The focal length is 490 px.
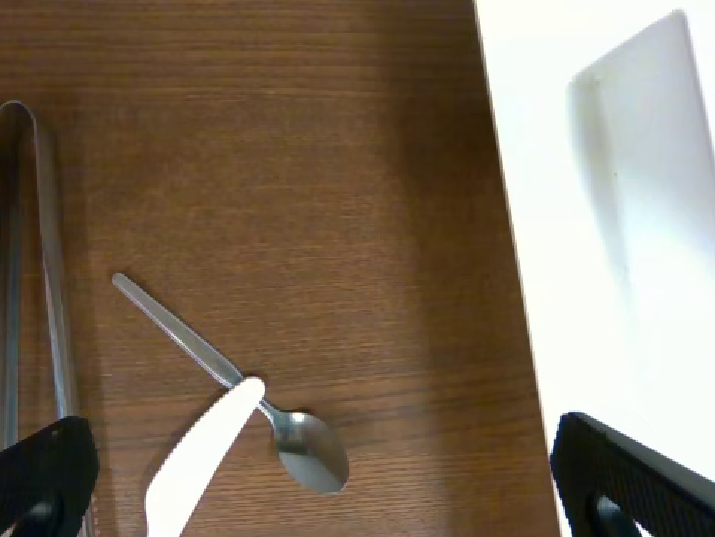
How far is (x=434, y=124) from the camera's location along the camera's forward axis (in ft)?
0.81

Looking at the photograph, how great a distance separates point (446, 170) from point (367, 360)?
0.10 metres

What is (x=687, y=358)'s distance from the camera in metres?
0.23

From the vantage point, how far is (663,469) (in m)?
0.07

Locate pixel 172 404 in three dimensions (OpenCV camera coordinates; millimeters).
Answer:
(-85, 63, 217)

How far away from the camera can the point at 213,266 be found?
226 millimetres

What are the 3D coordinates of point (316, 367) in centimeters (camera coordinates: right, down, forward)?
(-2.0, 4.6, 22.7)

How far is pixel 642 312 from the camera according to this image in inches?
9.63

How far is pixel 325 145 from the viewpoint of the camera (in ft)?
0.78

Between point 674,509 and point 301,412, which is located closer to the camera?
point 674,509

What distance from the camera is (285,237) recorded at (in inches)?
9.10

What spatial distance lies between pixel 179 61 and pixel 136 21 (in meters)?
0.03

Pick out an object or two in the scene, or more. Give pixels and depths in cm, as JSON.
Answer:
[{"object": "white plastic knife", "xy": [195, 466], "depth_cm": 21.4}, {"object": "small metal spoon", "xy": [228, 379], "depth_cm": 22.1}]

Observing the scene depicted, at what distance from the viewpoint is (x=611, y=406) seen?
240 millimetres

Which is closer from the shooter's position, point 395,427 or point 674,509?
point 674,509

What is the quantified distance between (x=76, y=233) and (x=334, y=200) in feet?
0.40

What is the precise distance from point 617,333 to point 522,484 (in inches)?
3.41

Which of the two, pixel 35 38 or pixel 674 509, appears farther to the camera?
pixel 35 38
